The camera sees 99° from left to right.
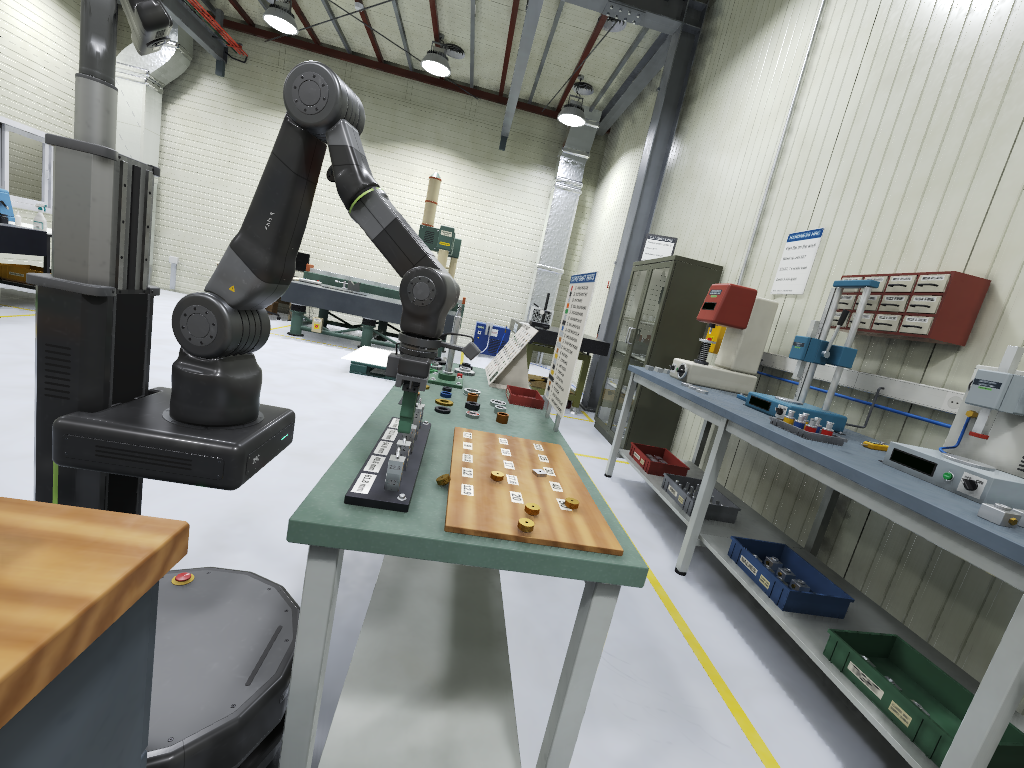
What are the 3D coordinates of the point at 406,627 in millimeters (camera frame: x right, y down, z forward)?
(-282, 651, 1177)

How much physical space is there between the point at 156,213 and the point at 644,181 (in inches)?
322.26

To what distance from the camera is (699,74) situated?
4.74m

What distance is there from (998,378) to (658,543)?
5.180 ft

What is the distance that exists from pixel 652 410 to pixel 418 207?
625.2 centimetres

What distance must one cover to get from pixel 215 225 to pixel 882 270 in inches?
367.56

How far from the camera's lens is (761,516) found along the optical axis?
99.84 inches

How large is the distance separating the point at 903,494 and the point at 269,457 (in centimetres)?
156.2

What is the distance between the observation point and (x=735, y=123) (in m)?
3.83

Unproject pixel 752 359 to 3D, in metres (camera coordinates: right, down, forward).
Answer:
(1.492, -0.152, 2.731)

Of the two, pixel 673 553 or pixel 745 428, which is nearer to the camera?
pixel 745 428

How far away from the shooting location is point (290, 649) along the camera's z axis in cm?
100.5

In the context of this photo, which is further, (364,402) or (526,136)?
(526,136)

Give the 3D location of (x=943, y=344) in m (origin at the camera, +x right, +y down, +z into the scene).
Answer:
(1.818, -0.166, 1.856)

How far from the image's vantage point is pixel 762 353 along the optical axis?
2.73 m

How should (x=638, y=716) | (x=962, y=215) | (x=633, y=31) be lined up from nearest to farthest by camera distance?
1. (x=638, y=716)
2. (x=962, y=215)
3. (x=633, y=31)

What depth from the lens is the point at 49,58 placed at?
6.27 metres

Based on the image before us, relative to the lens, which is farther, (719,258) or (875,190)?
(719,258)

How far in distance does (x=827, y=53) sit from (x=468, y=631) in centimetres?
393.3

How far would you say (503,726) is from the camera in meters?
0.96

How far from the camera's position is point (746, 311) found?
8.721 ft

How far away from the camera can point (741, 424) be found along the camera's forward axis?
185.8 cm

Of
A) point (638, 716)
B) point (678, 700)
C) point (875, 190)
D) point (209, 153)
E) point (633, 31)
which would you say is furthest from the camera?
point (209, 153)
